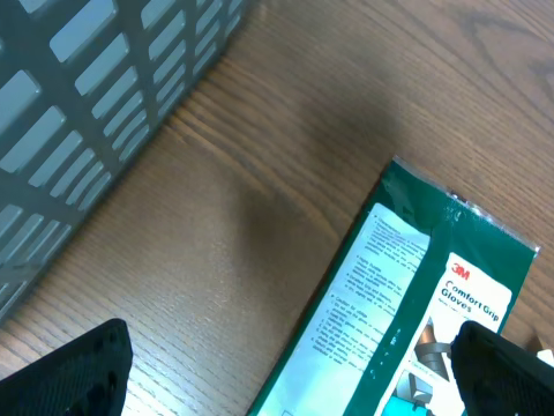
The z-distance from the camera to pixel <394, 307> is 26.4 centimeters.
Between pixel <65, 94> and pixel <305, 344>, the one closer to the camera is pixel <65, 94>.
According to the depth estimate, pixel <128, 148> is 22.3 centimeters from the camera.
